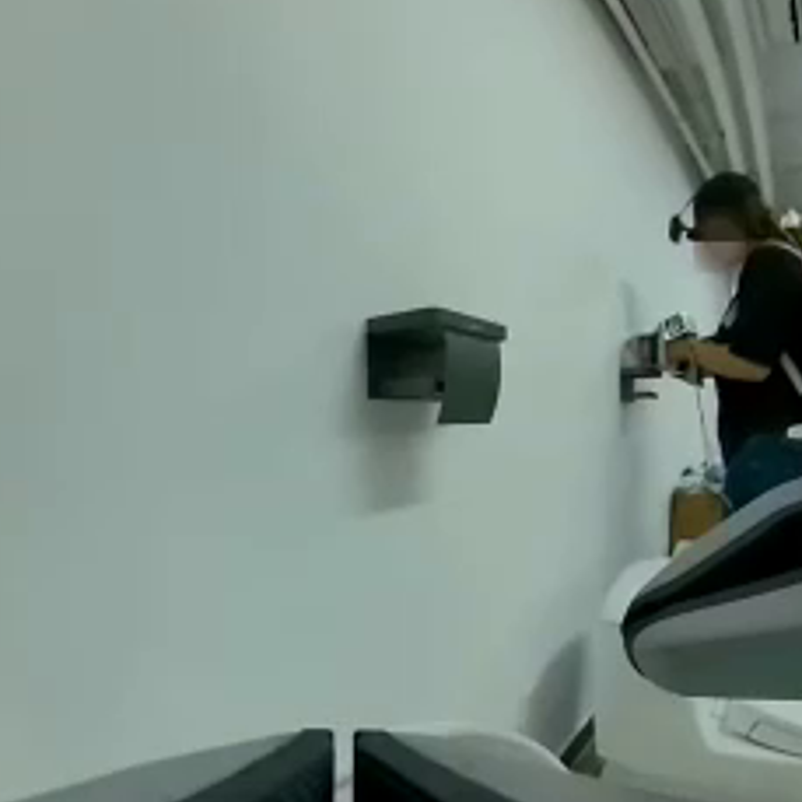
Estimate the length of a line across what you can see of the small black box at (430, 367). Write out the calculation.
Real size: about 16.7 cm
Edge pixels: (365, 367), (499, 367)
Size in pixels = 499 - 365 = 134 px
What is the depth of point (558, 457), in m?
1.07
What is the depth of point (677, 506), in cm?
202.5
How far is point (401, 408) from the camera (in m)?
0.68
